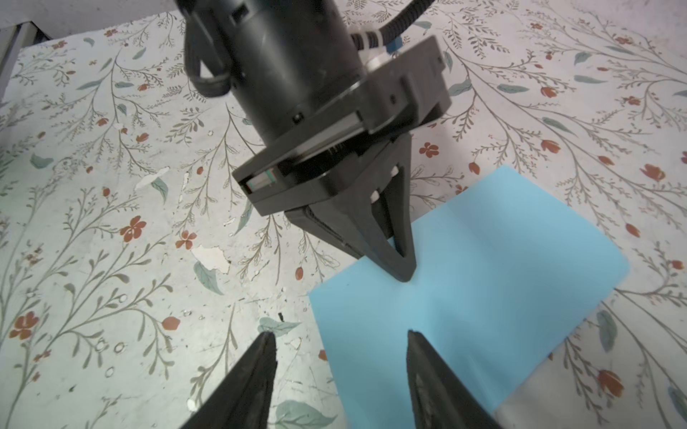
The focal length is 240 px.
Prompt: So is the sheet at <483, 297> further from the camera than 35 cm, would you say?
Response: no

Prompt: Is it the spot at <152, 105> or the spot at <148, 181> that's closer to the camera?
Response: the spot at <148, 181>

Prompt: Looking at this photo, what's the depth of the spot at <546, 31>?
Response: 29.8 cm

Prompt: When you look at this picture and think about how far things are from the camera, which would you say is nearer, the spot at <620, 212> or the spot at <603, 118>?
Response: the spot at <620, 212>

Prompt: I need to know which is nearer the camera, the spot at <150, 133> or the spot at <419, 188>.
Response: the spot at <419, 188>

